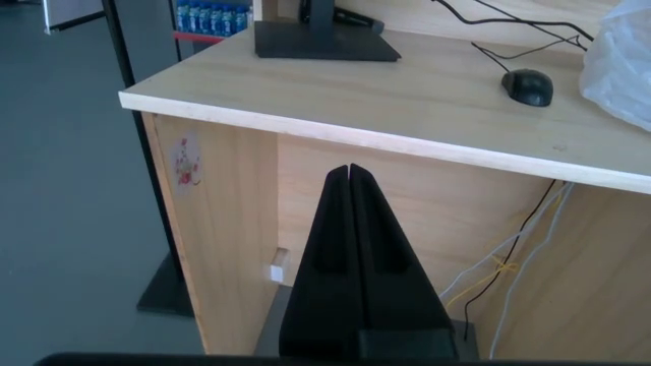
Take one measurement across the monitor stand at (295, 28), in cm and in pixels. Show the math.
Actual size ≈ 21.5 cm
Edge pixels: (254, 27), (372, 31)
Apparent size = √((372 - 254)² + (31 - 27)²) = 118 px
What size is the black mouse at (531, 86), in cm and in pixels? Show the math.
Actual size ≈ 6.9 cm
Edge pixels: (501, 81), (552, 91)
Apparent size = √((552 - 501)² + (91 - 81)²) = 52 px
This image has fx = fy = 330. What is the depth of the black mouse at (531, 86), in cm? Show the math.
Depth = focal length × actual size / apparent size = 330 × 6.9 / 52 = 43.8 cm
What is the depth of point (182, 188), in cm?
45.3
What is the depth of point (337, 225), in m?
0.087
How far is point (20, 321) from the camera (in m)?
1.110
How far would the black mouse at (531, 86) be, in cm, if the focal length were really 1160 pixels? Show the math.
Depth = focal length × actual size / apparent size = 1160 × 6.9 / 52 = 153.9 cm
